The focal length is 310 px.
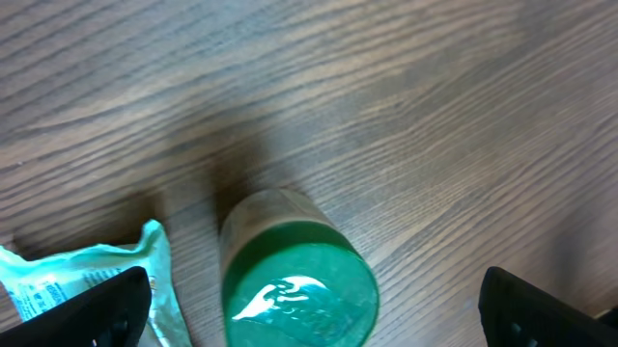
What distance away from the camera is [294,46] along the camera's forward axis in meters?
0.18

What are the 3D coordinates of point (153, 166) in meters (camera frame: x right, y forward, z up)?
(-0.089, 0.177, 0.005)

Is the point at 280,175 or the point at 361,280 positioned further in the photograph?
the point at 280,175

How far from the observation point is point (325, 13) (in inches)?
7.28

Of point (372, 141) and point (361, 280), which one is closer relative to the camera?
point (361, 280)

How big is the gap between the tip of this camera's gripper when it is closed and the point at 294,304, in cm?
2.6

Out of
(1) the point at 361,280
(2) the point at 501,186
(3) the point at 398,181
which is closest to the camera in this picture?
(1) the point at 361,280

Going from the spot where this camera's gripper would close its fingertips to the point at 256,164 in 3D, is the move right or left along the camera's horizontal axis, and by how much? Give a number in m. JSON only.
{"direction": "left", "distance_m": 0.032}

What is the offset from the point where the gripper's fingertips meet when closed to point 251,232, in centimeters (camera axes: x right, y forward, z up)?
(-2.5, 4.2, 0.8)

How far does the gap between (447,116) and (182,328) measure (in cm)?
22.7

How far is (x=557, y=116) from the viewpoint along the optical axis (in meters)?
0.25

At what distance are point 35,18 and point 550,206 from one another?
0.38 metres

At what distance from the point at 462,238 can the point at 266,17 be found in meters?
0.22

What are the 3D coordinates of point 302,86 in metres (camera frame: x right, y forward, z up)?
(-0.005, 0.190, 0.054)

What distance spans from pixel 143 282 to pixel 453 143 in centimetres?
21.3

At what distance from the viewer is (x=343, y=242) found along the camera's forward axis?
128mm

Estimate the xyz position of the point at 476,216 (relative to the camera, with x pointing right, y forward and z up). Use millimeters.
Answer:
(133, 250, -34)

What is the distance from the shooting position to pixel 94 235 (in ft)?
0.58

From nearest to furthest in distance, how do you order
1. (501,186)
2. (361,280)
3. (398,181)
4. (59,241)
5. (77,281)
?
(361,280) → (77,281) → (59,241) → (398,181) → (501,186)

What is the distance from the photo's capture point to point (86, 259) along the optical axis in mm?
152

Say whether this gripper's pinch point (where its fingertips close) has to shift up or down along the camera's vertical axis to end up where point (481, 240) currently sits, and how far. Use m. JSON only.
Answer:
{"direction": "down", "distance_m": 0.021}

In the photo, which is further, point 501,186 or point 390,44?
point 501,186

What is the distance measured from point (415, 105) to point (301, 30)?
9.1 cm

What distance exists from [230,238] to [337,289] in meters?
0.06

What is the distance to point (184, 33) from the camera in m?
0.17

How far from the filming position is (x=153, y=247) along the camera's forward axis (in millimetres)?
159

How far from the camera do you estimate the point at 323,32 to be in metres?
0.19
